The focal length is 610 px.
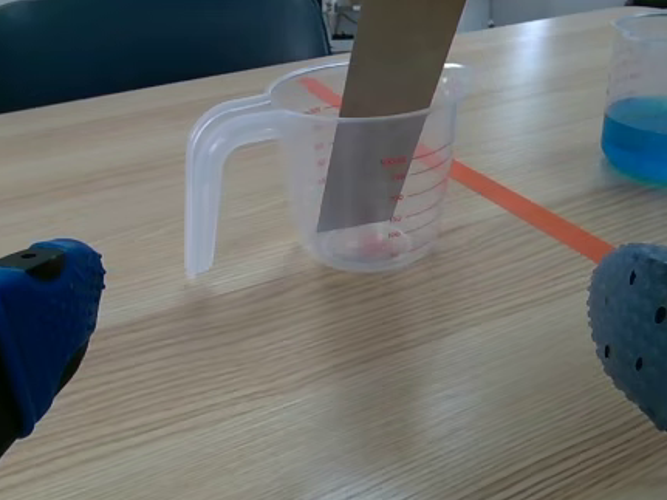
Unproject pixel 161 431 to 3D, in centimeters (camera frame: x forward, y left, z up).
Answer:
(22.4, 6.5, -6.9)

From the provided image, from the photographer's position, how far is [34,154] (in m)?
0.476

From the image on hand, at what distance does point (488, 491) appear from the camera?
7.91 inches

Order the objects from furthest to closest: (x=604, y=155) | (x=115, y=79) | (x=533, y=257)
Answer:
1. (x=115, y=79)
2. (x=604, y=155)
3. (x=533, y=257)

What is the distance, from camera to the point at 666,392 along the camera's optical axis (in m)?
0.093

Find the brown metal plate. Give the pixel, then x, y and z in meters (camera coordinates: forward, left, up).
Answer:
[392, 65], at (0.256, -0.024, 0.076)

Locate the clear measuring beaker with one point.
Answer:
[423,205]

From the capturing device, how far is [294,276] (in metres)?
0.314

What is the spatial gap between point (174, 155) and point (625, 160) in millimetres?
313

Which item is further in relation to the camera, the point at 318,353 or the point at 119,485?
the point at 318,353

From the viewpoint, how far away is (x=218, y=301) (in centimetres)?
29.6

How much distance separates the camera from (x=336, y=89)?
32.8 cm

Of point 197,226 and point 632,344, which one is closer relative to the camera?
point 632,344

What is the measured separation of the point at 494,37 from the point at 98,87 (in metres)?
0.471

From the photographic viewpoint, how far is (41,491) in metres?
0.201

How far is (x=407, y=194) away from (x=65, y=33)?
0.560 meters

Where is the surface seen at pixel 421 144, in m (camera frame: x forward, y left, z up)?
(0.272, -0.038, 0.046)

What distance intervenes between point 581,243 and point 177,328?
216mm

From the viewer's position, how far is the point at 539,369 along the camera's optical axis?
251 mm
